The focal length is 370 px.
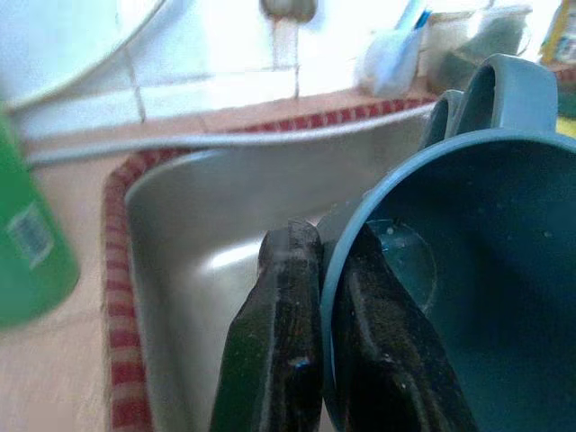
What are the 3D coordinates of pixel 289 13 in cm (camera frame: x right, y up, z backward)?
(-0.1, 19.1, -34.7)

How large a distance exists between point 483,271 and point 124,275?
0.19m

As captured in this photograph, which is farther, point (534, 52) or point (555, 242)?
point (534, 52)

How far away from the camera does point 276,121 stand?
0.39 metres

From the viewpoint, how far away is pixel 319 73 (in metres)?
0.45

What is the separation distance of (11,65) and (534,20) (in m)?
0.56

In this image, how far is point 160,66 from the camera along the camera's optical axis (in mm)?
372

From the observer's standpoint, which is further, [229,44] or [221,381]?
[229,44]

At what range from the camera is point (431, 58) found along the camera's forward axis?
426mm

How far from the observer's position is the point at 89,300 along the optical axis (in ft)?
0.64

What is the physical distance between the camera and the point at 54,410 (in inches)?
5.81

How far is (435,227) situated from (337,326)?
95mm

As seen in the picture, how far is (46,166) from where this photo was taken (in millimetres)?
312

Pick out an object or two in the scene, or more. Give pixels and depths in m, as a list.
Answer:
- mug wall (467,269): 0.145 m

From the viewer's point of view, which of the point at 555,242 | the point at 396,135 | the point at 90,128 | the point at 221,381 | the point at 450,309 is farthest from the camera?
the point at 396,135

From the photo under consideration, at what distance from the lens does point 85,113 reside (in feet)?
1.20

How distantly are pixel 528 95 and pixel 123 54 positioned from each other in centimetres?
36.4

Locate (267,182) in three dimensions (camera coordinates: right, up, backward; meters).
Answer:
(-0.025, 0.034, -0.398)
